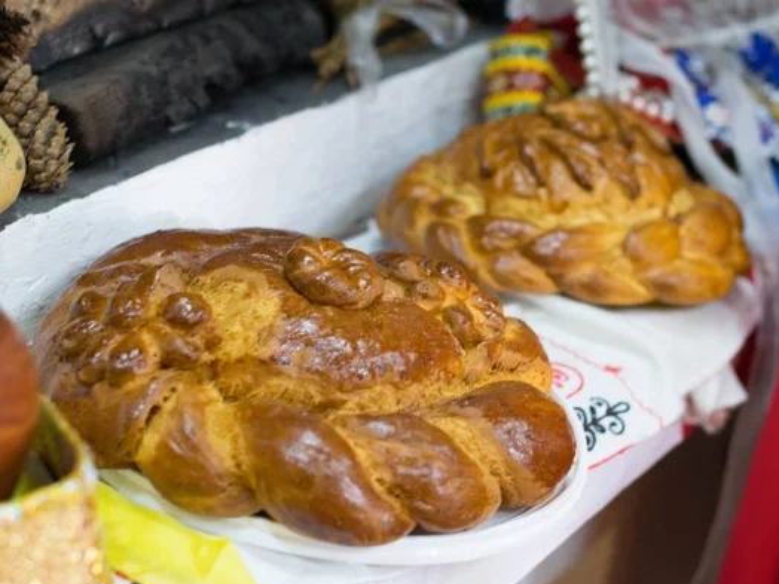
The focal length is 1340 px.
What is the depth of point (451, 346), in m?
0.67
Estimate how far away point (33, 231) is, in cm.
73.1
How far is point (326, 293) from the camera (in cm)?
65.0
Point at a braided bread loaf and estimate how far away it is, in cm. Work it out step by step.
Pixel: (306, 382)
Opposite edges: (39, 333), (570, 440)
Size in pixels = √((570 - 39)² + (440 - 333)²) = 542 px
Real size ≈ 25.9 cm
Depth = focal length · real size / size in pixels = 1340 · 25.9 / 542 = 64.0 cm
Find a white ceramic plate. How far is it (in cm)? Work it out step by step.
Pixel: (382, 555)
Opposite edges: (115, 488), (570, 510)
Size in pixels = √((570 - 115)² + (510 - 488)²) = 456 px
Real size ≈ 21.6 cm
Depth = focal length · real size / size in pixels = 1340 · 21.6 / 456 = 63.5 cm
